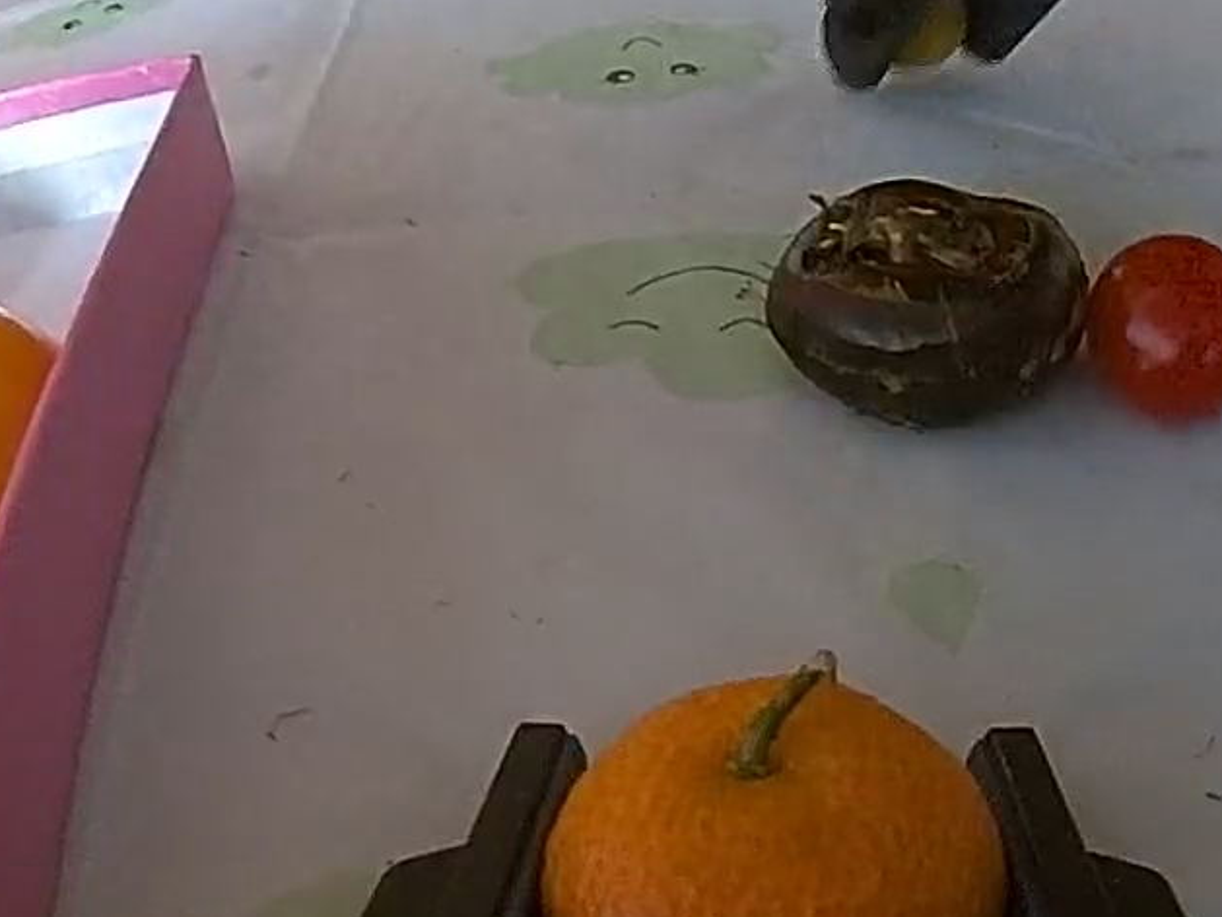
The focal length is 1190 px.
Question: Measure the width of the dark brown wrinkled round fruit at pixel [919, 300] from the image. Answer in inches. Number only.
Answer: 1.7

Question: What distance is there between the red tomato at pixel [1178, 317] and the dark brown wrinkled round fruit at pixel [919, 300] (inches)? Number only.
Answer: 1.5

